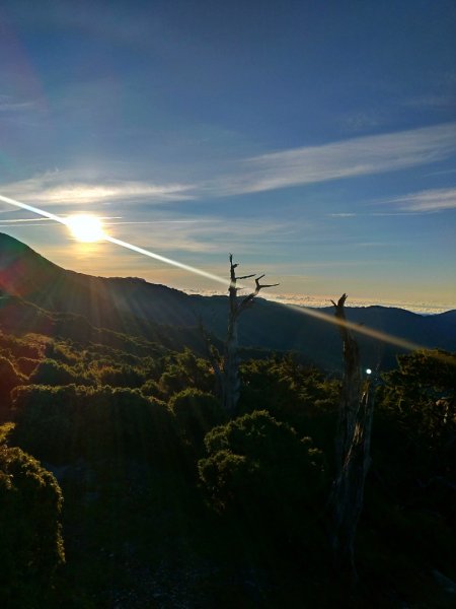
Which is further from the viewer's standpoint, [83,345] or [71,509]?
[83,345]

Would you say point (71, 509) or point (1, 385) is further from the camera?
point (1, 385)

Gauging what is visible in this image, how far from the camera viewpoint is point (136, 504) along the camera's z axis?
15.3 meters

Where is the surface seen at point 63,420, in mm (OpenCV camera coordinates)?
(-6829, 4812, 18844)

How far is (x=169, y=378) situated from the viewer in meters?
30.3

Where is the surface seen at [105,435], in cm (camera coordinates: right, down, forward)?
(-516, 555, 1922)

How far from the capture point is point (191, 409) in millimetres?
22188

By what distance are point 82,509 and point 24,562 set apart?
5897 mm

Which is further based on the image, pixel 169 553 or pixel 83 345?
pixel 83 345

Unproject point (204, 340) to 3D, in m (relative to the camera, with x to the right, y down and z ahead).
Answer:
(-1.58, 2.38, 30.08)

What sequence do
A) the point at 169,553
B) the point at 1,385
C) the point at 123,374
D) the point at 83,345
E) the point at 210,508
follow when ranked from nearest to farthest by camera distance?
the point at 169,553 → the point at 210,508 → the point at 1,385 → the point at 123,374 → the point at 83,345

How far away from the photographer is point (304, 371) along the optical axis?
38.2 metres

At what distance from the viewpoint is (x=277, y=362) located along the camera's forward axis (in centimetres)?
4550

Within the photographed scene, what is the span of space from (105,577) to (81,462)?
6.34m

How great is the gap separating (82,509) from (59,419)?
17.0ft

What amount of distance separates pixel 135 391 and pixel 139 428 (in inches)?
122

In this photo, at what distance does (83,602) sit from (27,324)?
172ft

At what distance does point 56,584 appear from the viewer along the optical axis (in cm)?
1097

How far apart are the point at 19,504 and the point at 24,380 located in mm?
17954

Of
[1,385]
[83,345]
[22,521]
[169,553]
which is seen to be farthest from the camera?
[83,345]

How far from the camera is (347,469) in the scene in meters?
14.5

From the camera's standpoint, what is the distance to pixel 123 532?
13.7m

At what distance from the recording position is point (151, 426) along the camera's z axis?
65.8ft
